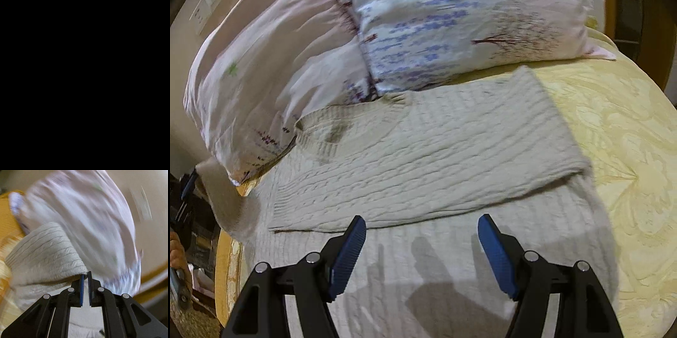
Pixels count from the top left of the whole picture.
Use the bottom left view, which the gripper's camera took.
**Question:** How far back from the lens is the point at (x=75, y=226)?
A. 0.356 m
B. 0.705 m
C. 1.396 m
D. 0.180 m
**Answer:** D

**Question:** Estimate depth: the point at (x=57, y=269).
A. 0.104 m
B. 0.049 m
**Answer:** A

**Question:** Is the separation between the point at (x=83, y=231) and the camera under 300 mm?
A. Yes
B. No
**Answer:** A

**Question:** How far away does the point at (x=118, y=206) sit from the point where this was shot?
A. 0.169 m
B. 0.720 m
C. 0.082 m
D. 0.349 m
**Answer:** A

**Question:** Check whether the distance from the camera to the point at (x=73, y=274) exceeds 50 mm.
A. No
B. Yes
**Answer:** B

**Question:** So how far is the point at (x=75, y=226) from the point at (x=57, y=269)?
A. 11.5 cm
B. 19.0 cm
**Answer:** A

